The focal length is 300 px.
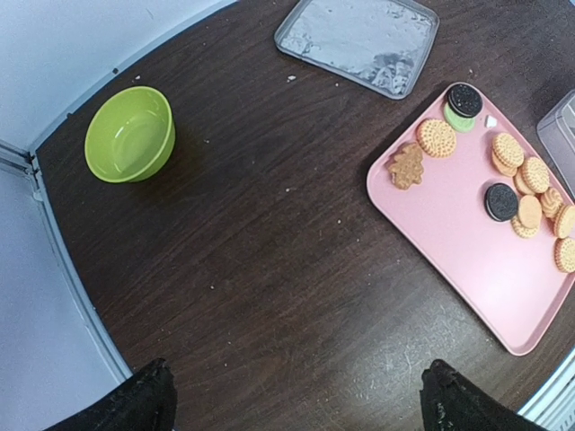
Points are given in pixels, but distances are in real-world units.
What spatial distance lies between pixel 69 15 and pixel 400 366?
1.877 ft

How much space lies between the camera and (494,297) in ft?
0.966

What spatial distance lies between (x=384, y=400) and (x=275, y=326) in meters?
0.150

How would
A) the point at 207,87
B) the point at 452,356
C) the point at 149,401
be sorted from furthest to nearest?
the point at 207,87 > the point at 452,356 > the point at 149,401

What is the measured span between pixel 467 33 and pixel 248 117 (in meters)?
0.358

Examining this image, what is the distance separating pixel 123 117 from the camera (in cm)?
30.8

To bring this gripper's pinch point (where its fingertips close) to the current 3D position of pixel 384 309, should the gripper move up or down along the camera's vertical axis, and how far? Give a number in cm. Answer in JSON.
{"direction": "down", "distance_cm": 3.5}

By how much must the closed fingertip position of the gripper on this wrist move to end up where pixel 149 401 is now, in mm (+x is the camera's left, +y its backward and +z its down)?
(45, 19, 1)

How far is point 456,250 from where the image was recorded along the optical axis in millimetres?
303

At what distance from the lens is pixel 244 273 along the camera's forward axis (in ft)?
1.013

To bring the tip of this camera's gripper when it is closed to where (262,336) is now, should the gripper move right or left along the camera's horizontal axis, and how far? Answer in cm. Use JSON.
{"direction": "left", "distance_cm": 3.5}

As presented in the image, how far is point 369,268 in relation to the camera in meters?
0.306

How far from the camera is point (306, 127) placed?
1.078 ft

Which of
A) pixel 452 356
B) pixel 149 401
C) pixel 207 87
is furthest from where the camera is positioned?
pixel 207 87

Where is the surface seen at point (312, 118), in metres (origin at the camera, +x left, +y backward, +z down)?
(-0.019, -0.330, -0.122)

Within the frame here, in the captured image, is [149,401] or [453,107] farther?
[453,107]

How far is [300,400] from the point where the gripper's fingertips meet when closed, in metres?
0.238

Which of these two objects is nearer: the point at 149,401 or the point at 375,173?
the point at 149,401

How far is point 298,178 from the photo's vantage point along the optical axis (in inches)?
12.63

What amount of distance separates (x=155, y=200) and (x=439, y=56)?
0.414 metres

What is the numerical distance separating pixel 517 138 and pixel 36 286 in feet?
2.128

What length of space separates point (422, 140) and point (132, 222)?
345 mm

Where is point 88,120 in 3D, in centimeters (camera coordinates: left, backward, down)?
(29.2, -34.2, -14.7)

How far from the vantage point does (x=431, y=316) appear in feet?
0.976

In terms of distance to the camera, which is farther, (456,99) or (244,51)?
(244,51)

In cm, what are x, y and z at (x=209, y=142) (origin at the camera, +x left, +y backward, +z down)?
(9.8, -32.9, -9.5)

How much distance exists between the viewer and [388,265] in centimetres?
30.6
